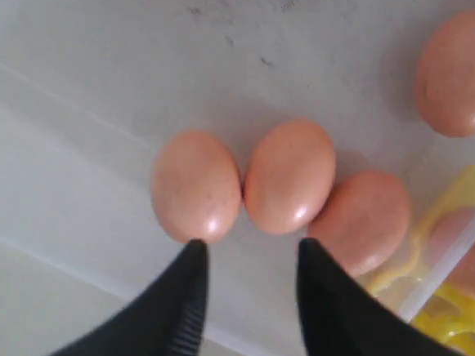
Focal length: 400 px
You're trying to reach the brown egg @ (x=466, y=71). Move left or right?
right
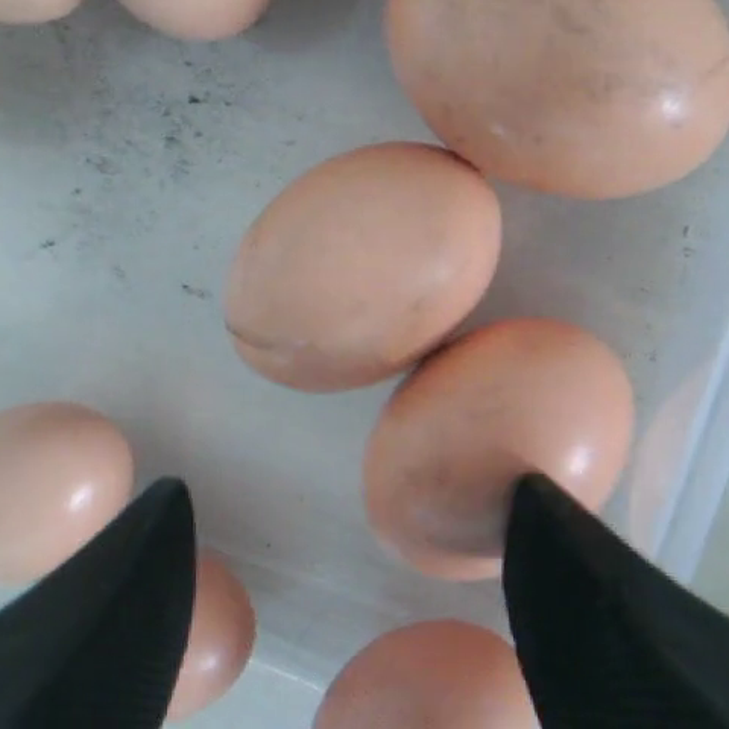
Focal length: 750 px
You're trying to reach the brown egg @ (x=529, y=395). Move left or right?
right
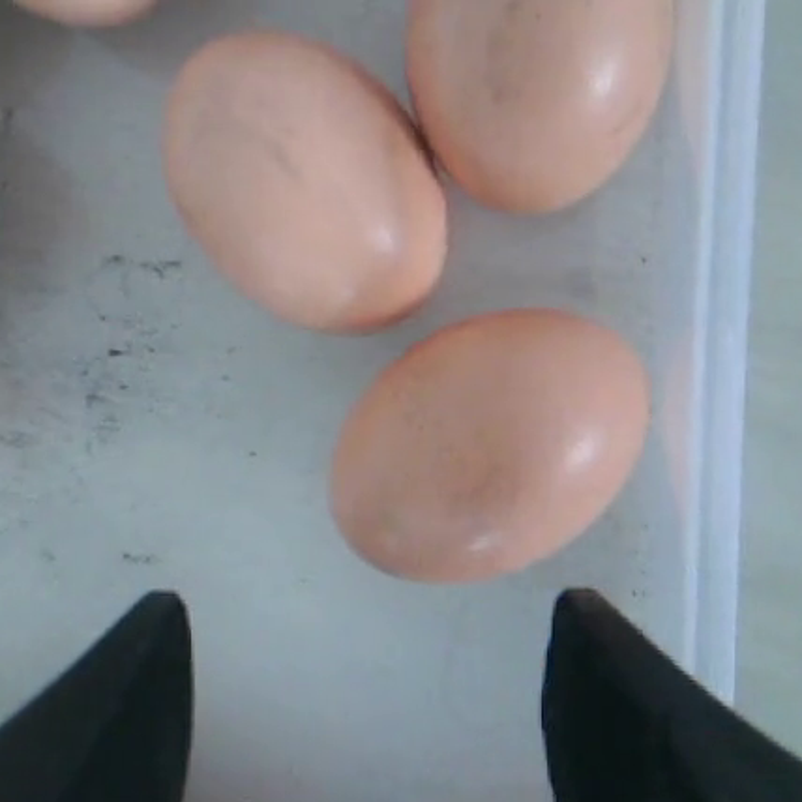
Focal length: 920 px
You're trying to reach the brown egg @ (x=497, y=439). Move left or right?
right
